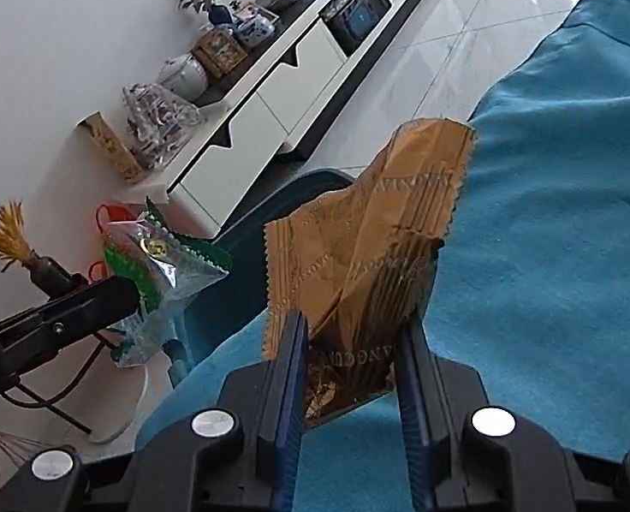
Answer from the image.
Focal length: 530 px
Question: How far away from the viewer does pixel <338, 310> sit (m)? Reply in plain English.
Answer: About 0.11 m from the camera.

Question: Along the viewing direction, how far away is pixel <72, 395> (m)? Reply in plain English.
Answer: Somewhere near 1.68 m.

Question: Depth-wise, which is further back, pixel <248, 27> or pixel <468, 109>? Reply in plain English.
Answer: I'd go with pixel <248, 27>.

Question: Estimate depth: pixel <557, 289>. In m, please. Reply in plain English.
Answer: Approximately 0.18 m.

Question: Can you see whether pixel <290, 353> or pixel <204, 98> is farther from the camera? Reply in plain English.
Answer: Pixel <204, 98> is further away.

